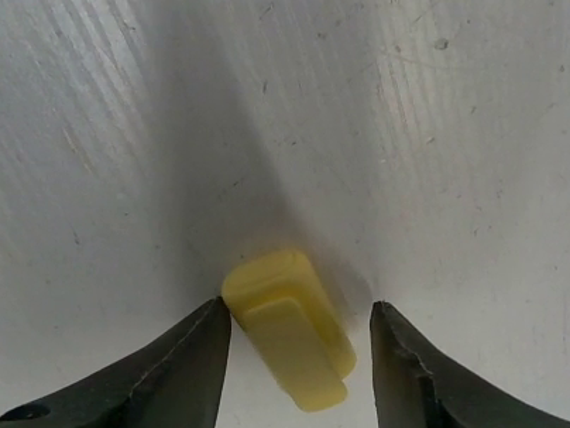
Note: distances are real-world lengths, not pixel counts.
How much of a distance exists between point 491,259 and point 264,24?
0.277 feet

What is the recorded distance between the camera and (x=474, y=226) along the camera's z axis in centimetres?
14.0

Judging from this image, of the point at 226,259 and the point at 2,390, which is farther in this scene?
the point at 2,390

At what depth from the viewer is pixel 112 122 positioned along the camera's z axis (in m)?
0.123

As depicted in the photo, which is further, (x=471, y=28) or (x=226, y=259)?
(x=226, y=259)

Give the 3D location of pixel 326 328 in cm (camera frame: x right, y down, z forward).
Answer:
(1.1, 2.9, 13.8)

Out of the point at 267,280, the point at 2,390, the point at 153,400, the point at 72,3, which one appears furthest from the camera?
the point at 2,390

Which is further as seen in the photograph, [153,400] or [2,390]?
[2,390]

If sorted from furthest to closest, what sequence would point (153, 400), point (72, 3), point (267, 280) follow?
1. point (267, 280)
2. point (72, 3)
3. point (153, 400)

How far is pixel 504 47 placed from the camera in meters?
0.117

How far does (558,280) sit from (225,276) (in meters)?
0.093

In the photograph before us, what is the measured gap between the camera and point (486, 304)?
154mm

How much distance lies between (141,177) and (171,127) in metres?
0.014

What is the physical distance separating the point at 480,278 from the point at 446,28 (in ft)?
0.227

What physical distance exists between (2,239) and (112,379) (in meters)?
0.067

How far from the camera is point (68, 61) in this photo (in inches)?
4.58

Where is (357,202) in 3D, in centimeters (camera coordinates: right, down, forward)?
(1.8, -0.3, 13.6)

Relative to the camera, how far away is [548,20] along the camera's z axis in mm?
114

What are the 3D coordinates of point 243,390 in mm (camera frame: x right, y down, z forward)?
(-13, 55, 170)

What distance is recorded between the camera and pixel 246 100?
0.121m

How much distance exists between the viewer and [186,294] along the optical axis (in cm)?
14.9

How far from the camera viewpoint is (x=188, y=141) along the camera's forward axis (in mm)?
126

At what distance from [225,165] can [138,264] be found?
0.119ft
